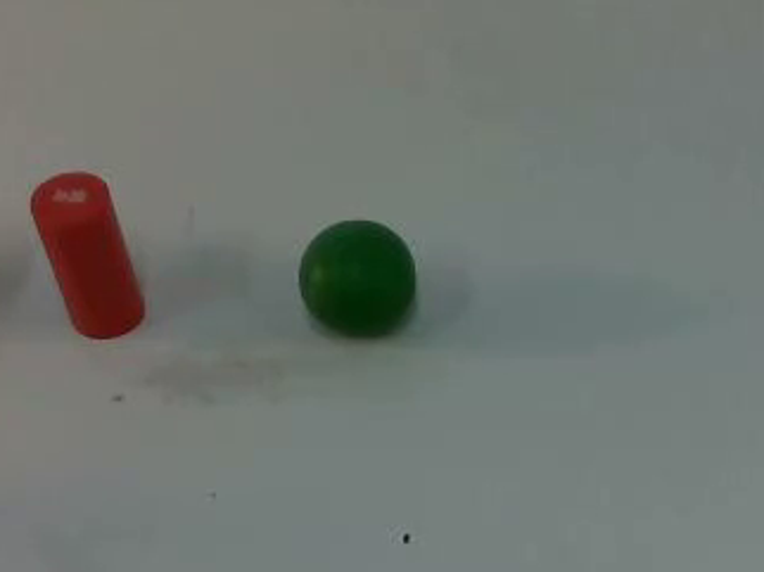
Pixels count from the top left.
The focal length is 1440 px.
In a mirrored copy of this image, which would be further right, the green ball or the red cylinder at pixel (72, 205)?
the red cylinder
If you average the pixel positions of the red cylinder at pixel (72, 205) and the green ball, is the result to the right or left of the green ball?
left
